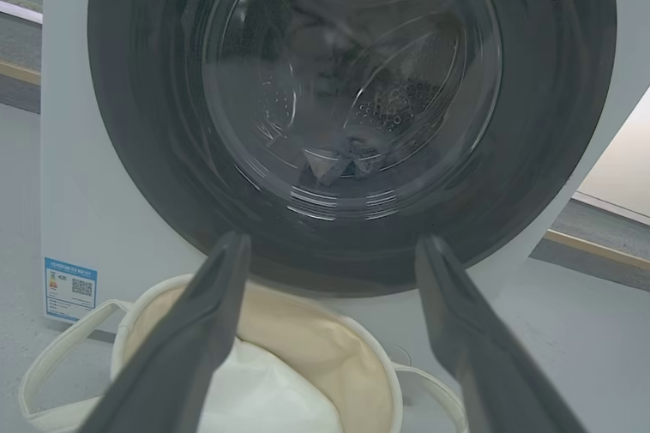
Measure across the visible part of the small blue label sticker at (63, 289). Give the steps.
Physical size: about 7.0 cm
Edge pixels: (45, 289), (95, 289)
Size in the image = 95 - 45 = 50 px
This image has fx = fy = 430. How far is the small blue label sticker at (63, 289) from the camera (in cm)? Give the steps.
Depth = focal length * physical size / size in the image = 430 * 7.0 / 50 = 60.2 cm
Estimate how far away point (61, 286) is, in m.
0.570
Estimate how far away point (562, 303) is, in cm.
116.4
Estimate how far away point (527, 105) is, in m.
0.431
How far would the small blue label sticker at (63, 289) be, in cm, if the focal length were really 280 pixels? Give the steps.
Depth = focal length * physical size / size in the image = 280 * 7.0 / 50 = 39.2 cm
